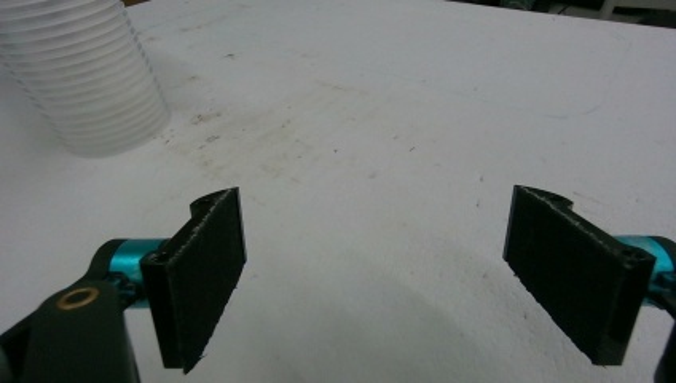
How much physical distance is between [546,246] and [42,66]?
24.2 cm

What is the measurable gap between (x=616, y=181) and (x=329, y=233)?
0.492ft

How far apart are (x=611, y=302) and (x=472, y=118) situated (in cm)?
17.8

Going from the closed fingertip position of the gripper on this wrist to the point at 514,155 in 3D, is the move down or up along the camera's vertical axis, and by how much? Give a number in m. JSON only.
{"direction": "up", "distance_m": 0.029}

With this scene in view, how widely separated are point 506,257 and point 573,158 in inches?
5.00

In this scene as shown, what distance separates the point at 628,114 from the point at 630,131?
2.1cm

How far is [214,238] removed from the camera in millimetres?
81

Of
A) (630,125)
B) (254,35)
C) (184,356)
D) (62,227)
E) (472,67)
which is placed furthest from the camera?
(254,35)

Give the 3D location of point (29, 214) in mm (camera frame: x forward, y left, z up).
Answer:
(182, 163, -12)

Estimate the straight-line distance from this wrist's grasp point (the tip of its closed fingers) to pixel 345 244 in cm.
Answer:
4.6

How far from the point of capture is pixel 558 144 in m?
0.200

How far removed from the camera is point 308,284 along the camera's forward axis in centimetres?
14.2

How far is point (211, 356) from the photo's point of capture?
123mm

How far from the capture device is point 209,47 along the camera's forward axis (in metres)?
0.347

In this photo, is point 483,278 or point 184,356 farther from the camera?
point 483,278

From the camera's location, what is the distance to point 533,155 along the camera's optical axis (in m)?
0.194

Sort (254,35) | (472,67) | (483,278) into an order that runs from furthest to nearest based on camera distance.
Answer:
(254,35), (472,67), (483,278)

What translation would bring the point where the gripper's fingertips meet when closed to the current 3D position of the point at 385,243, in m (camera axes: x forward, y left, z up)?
(0.043, -0.013, -0.015)

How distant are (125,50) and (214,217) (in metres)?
0.176

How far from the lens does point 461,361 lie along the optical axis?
0.117 meters

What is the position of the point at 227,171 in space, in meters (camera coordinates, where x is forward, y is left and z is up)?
(0.200, 0.063, 0.012)

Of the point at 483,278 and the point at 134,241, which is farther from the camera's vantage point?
the point at 483,278

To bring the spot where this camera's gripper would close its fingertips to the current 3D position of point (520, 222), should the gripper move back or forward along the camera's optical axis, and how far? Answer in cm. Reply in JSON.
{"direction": "back", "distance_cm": 1.9}

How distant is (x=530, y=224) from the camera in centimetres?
8.8

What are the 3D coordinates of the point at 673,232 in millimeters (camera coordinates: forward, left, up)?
(152, -148, -18)

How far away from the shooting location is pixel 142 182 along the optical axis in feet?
0.643

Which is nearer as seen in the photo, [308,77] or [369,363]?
[369,363]
